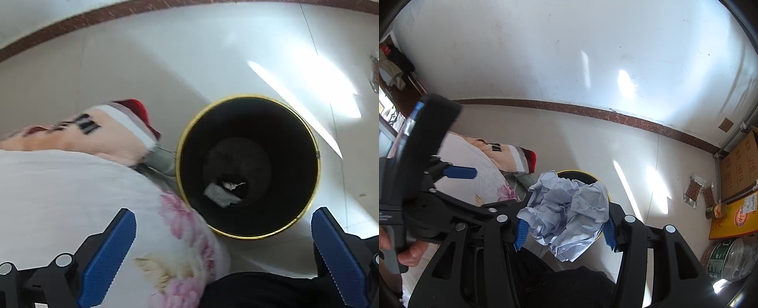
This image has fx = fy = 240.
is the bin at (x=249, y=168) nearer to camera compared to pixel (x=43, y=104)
Yes.
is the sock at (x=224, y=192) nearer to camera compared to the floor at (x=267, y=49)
Yes.
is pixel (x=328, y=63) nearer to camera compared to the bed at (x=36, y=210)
No.
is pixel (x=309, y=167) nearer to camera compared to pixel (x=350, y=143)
Yes.
